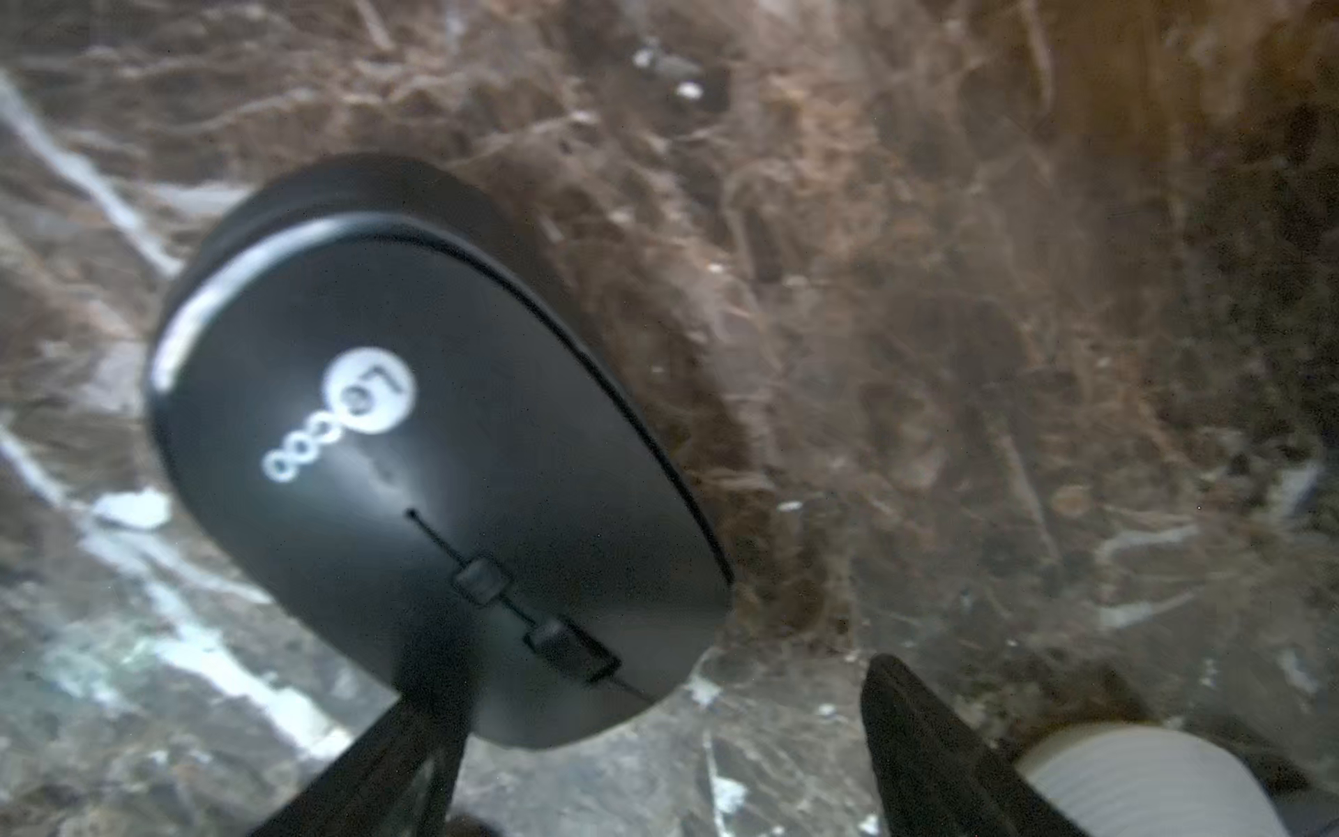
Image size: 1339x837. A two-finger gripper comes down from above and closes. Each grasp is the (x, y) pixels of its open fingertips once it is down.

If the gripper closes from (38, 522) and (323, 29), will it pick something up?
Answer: No

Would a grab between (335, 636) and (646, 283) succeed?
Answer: Yes

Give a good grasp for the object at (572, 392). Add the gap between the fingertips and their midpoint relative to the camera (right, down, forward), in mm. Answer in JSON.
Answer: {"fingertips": [[446, 740], [716, 344]], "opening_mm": 89, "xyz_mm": [-17, 24, 88]}

